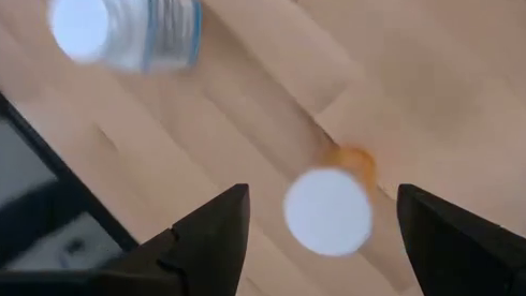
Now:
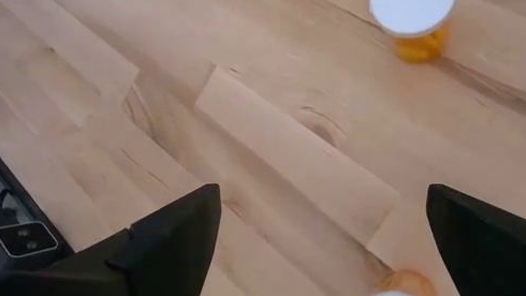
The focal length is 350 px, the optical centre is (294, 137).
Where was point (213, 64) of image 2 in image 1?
out of view
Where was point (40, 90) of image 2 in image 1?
out of view
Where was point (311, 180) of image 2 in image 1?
[265, 40]
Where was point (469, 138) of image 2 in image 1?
[451, 14]
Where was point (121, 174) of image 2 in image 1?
[39, 5]
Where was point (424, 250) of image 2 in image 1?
[373, 129]
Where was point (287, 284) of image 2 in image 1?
[228, 148]
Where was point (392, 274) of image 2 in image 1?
[336, 150]
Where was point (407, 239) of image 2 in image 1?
[358, 117]
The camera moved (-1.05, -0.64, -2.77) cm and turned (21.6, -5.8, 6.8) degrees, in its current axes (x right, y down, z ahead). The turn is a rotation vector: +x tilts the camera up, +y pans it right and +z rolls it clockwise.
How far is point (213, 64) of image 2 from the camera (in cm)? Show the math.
In image 1: out of view, so can't triangulate
Estimated depth ≈ 31.1 cm
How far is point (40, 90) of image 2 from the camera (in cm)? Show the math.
In image 1: out of view, so can't triangulate
Estimated depth ≈ 40.2 cm
